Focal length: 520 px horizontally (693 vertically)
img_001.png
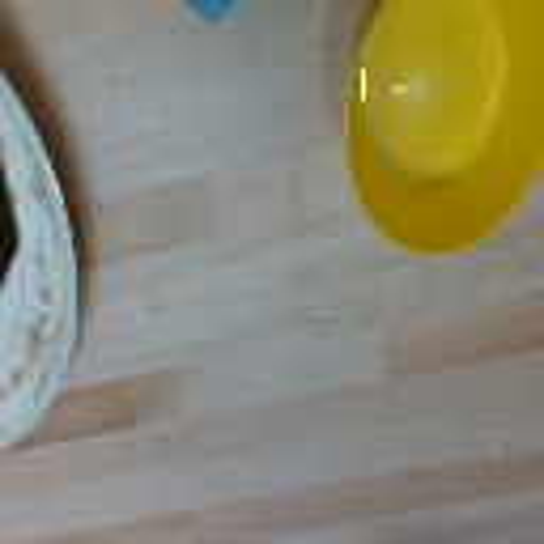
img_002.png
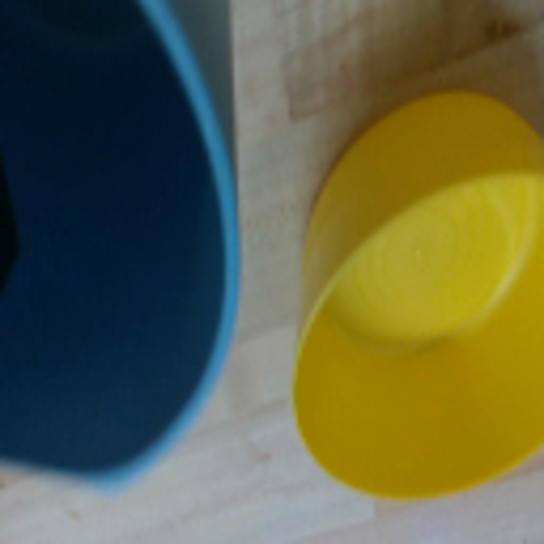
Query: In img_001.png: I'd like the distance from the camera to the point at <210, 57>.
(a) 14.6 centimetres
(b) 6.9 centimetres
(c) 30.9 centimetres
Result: c
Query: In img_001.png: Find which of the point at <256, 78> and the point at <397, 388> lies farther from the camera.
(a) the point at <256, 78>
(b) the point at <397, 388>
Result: b
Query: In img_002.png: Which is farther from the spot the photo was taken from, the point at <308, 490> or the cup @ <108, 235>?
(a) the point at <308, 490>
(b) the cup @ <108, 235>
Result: a
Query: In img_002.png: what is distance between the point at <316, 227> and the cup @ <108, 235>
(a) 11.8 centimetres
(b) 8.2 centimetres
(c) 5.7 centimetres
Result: b
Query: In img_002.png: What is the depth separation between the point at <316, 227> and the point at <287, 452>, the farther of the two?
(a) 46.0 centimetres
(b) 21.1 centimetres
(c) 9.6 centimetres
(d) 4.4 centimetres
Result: c
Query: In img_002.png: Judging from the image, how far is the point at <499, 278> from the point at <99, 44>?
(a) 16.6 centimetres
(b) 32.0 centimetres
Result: a
